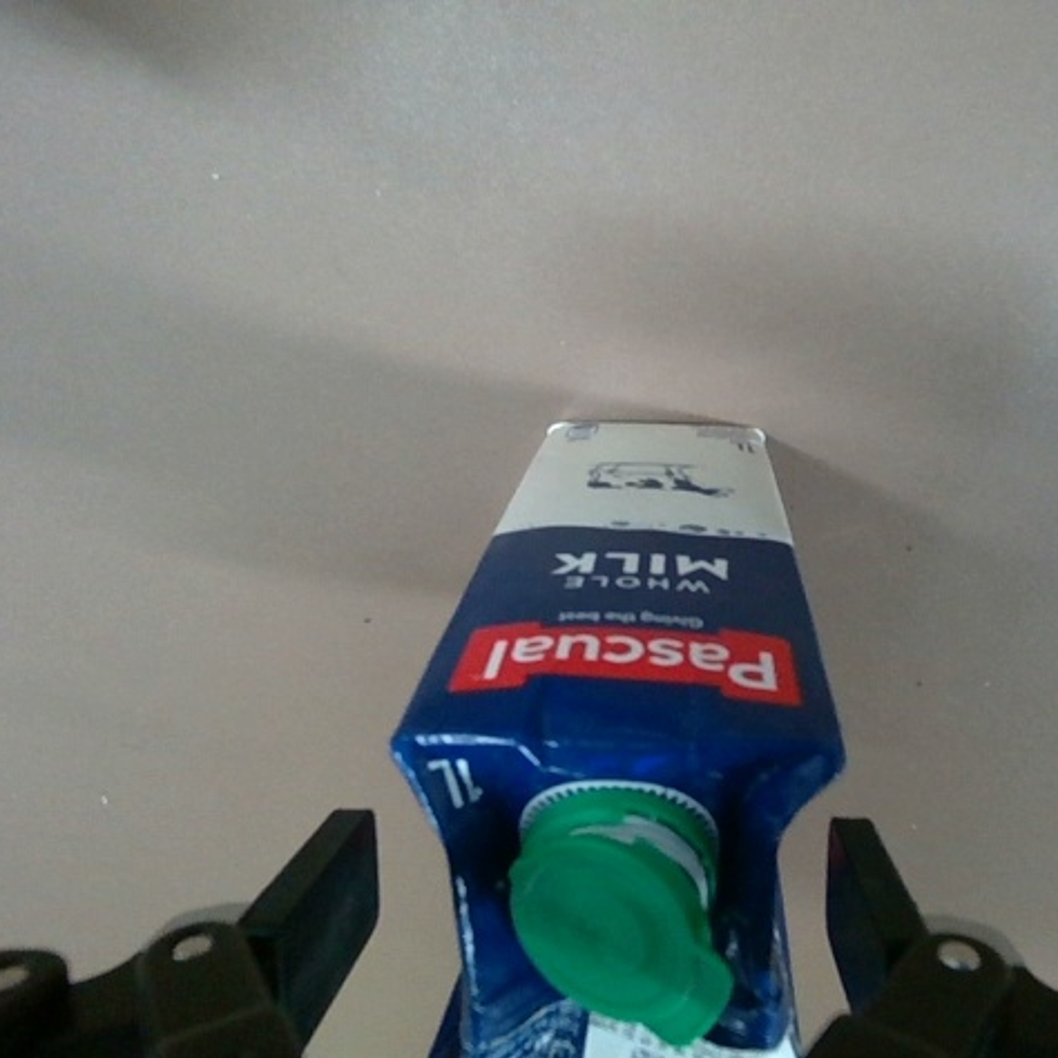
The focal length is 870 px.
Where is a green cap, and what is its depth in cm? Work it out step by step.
Position in the image: (612, 876)
Endpoints: (621, 782), (621, 1018)
Size in pixels = 1018 - 782 = 236 px
Physical size ≈ 3.1 cm
Depth = focal length × physical size / size in pixels = 870 × 3.1 / 236 = 11.4 cm
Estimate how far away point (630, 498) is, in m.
0.219
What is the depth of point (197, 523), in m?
0.317
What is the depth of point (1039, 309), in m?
0.284
